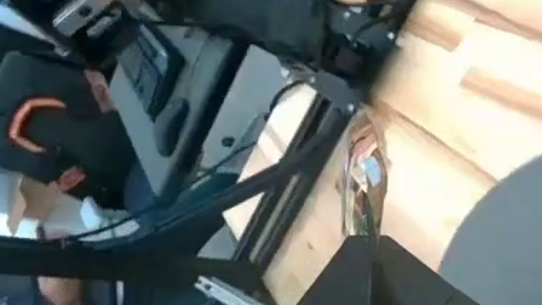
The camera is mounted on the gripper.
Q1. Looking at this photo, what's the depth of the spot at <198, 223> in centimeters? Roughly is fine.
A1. 62 cm

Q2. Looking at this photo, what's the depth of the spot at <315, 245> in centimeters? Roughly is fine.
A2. 65 cm

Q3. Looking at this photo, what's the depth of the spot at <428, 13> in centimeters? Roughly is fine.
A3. 58 cm

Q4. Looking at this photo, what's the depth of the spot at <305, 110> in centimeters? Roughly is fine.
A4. 73 cm

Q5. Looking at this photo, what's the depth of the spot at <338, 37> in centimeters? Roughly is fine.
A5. 61 cm

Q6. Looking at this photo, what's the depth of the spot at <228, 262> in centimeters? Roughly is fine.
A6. 70 cm

